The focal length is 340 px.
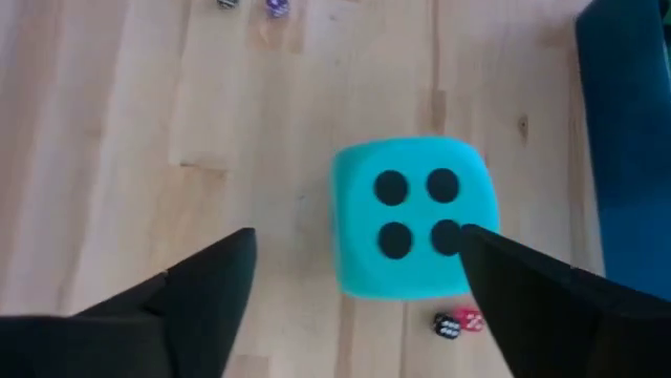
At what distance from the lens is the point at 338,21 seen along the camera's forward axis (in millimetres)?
260

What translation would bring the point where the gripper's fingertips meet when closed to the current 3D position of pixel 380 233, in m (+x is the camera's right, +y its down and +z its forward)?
(0.011, 0.003, 0.051)

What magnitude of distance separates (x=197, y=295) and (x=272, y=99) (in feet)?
0.656

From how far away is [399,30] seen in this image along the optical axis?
262 mm

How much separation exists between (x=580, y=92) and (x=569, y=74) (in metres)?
0.017

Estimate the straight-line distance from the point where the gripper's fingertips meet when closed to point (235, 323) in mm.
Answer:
45

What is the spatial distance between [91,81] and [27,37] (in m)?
0.057

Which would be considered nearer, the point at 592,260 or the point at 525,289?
the point at 525,289

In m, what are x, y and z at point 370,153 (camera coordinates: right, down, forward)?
(0.018, -0.016, 0.168)

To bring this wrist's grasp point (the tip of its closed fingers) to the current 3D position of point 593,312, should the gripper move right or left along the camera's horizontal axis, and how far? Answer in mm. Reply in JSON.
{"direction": "right", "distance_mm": 35}

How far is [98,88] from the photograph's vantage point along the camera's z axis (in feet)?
0.794

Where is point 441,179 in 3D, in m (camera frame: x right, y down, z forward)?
(0.052, -0.004, 0.166)

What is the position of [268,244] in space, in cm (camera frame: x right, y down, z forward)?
(-4.5, 3.9, 23.5)

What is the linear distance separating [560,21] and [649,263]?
0.628 ft

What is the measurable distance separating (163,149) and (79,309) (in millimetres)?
118

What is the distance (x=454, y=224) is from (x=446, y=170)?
0.026 meters

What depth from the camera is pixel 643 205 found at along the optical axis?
0.720 feet

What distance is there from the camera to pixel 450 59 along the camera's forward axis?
0.262m

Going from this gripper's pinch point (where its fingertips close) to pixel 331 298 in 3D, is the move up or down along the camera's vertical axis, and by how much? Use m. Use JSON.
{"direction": "down", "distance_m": 0.058}

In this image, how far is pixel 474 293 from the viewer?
99 mm

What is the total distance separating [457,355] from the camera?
0.233 metres

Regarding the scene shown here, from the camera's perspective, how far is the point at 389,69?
0.845 ft

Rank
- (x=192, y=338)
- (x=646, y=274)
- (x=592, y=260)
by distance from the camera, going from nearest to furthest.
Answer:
(x=192, y=338), (x=646, y=274), (x=592, y=260)

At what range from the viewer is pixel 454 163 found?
16.9cm

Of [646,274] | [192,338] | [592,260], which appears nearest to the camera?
[192,338]

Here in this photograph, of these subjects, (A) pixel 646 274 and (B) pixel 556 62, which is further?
(B) pixel 556 62
